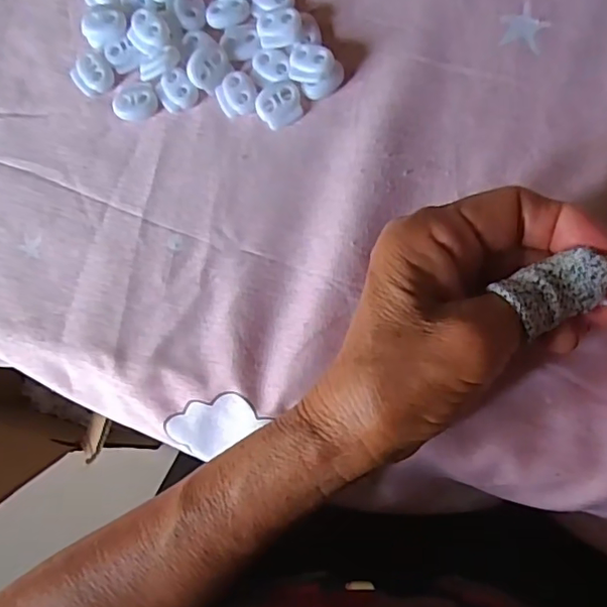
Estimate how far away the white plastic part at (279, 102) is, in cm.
27.9
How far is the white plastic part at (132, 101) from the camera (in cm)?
28.7
